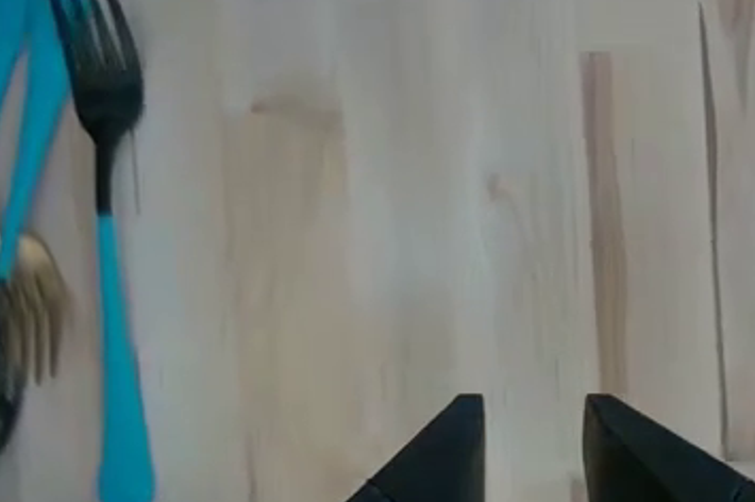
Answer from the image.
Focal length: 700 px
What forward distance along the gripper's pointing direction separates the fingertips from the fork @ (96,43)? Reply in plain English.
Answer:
Projected onto the approach axis, the distance from the fingertips to the fork @ (96,43) comes to 17.3 cm.
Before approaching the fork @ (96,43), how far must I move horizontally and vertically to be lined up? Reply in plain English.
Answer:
Before approaching the fork @ (96,43), the arm must first move 15.2 cm to the left and 5.9 cm up.
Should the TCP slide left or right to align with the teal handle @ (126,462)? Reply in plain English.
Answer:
Relative to the gripper, the teal handle @ (126,462) is on the left.
